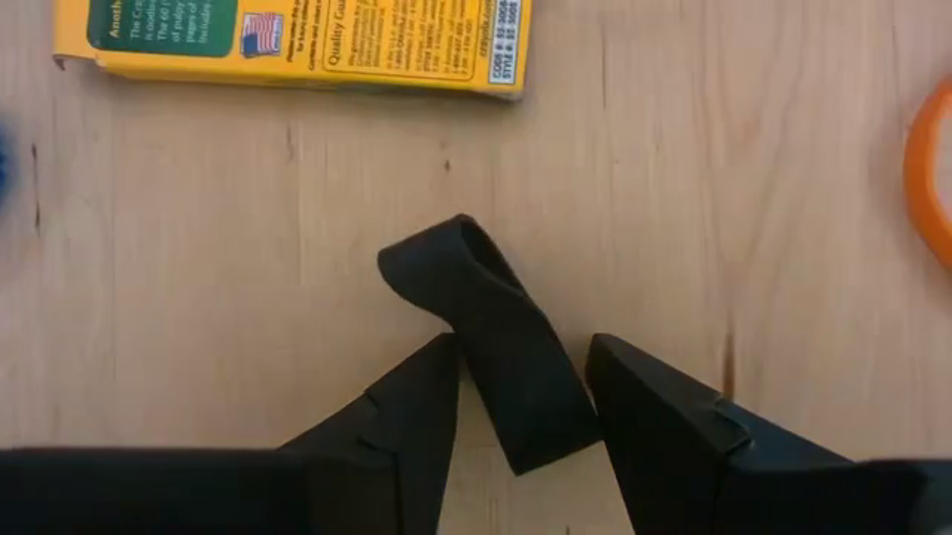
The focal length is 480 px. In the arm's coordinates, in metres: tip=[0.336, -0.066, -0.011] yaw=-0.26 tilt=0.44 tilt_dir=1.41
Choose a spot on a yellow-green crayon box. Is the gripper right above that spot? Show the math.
Yellow-green crayon box: pixel (299, 43)
Going straight down, the gripper lands at: (524, 356)
Error right in the image: about -0.047 m
Error up in the image: about 0.066 m
Image right, in the arm's axes = (cos(yaw), sin(yaw)) = (cos(-0.26), sin(-0.26)) = (0.966, -0.257)
Image up, in the arm's axes = (-sin(yaw), cos(yaw)) = (0.257, 0.966)
Move = error right * image right + error up * image up = -0.047 * (0.966, -0.257) + 0.066 * (0.257, 0.966) = (-0.028, 0.076) m
Goal = tip + move = (0.336, -0.066) + (-0.028, 0.076) = (0.308, 0.010) m
Distance to move = sqrt((-0.028)^2 + 0.076^2) = 0.081 m
Lined up (within 0.02 m)? 0.081 >= 0.02, so no
